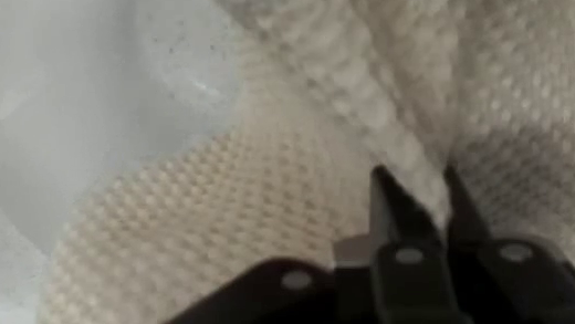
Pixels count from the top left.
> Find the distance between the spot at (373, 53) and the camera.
~0.156 m.
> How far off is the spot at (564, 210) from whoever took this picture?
~0.175 m.
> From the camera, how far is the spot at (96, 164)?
~0.366 m.
